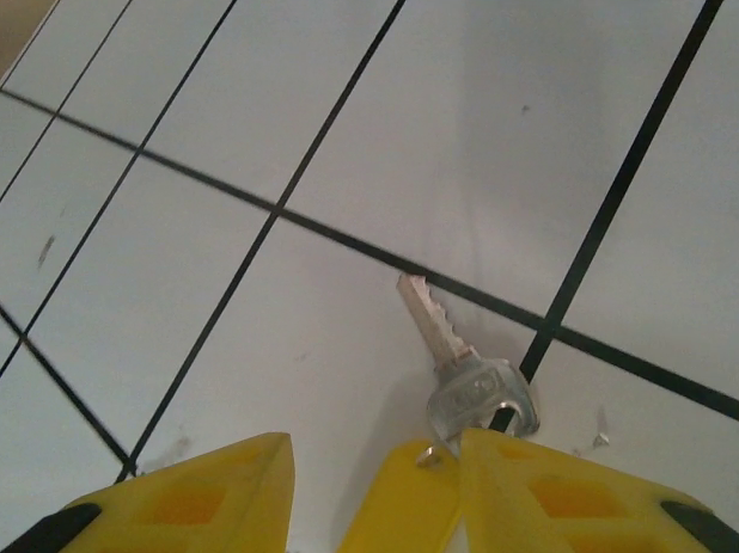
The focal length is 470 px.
**Question:** Which of the two, point (218, 435) or point (289, 19), is further from the camera? Use a full sentence.
**Answer:** Seen from the camera, of point (218, 435) and point (289, 19) the further one is point (289, 19).

**Question:** Under 10 centimeters from the camera, point (261, 240)? (Y/N)
**Answer:** N

**Question:** How far does point (261, 240) sit from point (289, 19)? Use a full sentence.
**Answer:** A string stretched from point (289, 19) to point (261, 240) would measure 10.7 centimeters.

**Question:** I'm wondering how far point (218, 435) is from point (515, 57). Use a full sentence.
**Answer:** distance from point (515, 57) to point (218, 435) is roughly 14.9 centimeters

**Question:** Work out how far point (86, 391) is from the camera's viewpoint. Use a full sentence.
**Answer:** The camera is separated from point (86, 391) by 18.0 centimeters.

**Question:** how far apart point (86, 391) and point (324, 461)
Use a full sentence.
**Answer:** Point (86, 391) and point (324, 461) are 11.0 centimeters apart.

**Question:** the camera and point (6, 302) less than 13 centimeters apart? (Y/N)
**Answer:** N

